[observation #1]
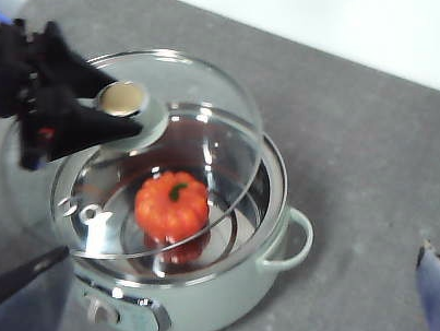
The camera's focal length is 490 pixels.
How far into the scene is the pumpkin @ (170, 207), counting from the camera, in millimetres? 520 millimeters
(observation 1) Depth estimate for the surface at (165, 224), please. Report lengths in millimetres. 518 millimeters
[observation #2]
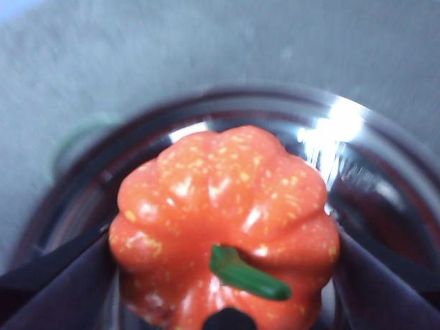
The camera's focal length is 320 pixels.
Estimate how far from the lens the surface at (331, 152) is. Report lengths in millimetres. 200 millimeters
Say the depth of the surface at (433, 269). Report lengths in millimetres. 164 millimeters
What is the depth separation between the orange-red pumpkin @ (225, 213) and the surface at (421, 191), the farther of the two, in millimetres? 71 millimeters
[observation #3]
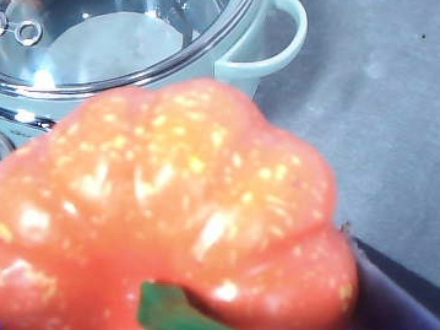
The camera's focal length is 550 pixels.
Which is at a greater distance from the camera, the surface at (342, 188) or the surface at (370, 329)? the surface at (342, 188)
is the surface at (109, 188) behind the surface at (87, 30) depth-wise no
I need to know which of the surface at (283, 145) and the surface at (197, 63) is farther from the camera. the surface at (197, 63)
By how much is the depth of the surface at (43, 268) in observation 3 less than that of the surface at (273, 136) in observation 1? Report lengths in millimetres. 628 millimeters
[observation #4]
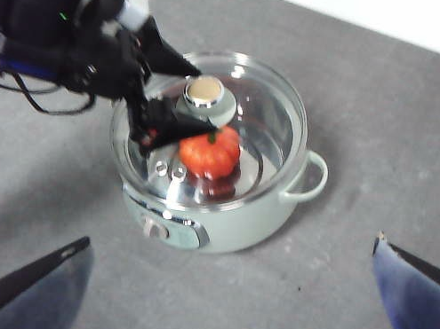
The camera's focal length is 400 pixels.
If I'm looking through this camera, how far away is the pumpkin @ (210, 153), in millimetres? 509 millimeters
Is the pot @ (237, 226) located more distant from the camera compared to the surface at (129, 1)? yes
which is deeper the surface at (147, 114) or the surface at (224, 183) the surface at (224, 183)
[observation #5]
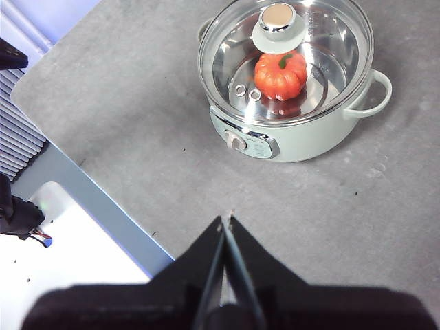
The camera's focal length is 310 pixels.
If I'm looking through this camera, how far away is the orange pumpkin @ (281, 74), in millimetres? 460 millimeters
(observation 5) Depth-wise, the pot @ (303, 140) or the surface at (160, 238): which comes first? the pot @ (303, 140)
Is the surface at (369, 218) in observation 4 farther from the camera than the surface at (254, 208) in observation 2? yes
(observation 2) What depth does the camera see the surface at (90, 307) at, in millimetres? 110 millimeters
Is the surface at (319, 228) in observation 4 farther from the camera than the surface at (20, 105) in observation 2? yes
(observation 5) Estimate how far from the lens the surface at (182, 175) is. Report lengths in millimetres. 551 millimeters
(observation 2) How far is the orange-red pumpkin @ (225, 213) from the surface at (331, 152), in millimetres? 124 millimeters
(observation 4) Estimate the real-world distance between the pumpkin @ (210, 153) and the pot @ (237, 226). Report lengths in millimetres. 104 millimeters
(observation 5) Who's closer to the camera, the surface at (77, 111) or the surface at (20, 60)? the surface at (20, 60)
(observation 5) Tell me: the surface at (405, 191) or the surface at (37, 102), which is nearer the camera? the surface at (405, 191)
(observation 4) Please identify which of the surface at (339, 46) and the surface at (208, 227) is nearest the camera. the surface at (208, 227)
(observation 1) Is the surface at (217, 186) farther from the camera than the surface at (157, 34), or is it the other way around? the surface at (157, 34)
